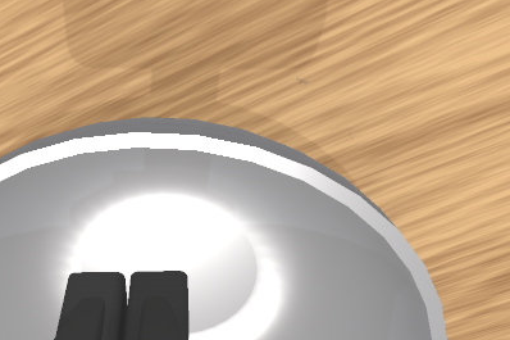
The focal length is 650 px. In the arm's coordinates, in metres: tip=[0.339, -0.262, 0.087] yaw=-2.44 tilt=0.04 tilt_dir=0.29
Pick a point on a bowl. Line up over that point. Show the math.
Bowl: pixel (219, 221)
Spot straight below the gripper: (153, 138)
Gap right in the picture ≈ 0.015 m
Gap up in the picture ≈ -0.031 m
Picture right, in the arm's axes = (cos(yaw), sin(yaw)) = (cos(-2.44), sin(-2.44)) = (-0.764, -0.645)
Picture up, in the arm's axes = (-sin(yaw), cos(yaw)) = (0.645, -0.764)
Move = gap right × picture right + gap up × picture up = 0.015 × (-0.764, -0.645) + (-0.031) × (0.645, -0.764) = (-0.031, 0.014) m
Target = tip + move = (0.339, -0.262) + (-0.031, 0.014) = (0.308, -0.248) m
Distance to move = √((-0.031)² + 0.014²) = 0.034 m
Lined up to begin with (within 0.02 m)? 0.034 ≥ 0.02, so no
